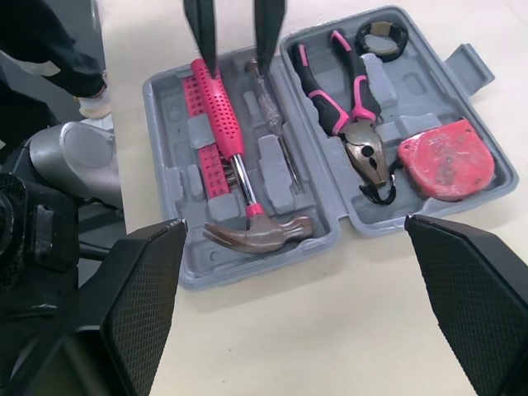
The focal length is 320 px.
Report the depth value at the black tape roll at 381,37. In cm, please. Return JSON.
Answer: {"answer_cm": 29}
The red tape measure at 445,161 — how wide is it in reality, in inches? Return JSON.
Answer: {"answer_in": 2}
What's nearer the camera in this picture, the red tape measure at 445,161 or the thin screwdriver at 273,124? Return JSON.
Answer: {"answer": "red tape measure"}
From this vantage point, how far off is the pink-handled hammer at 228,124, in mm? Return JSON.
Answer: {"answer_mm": 250}
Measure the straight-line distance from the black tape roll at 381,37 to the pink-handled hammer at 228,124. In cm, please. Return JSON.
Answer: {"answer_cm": 16}
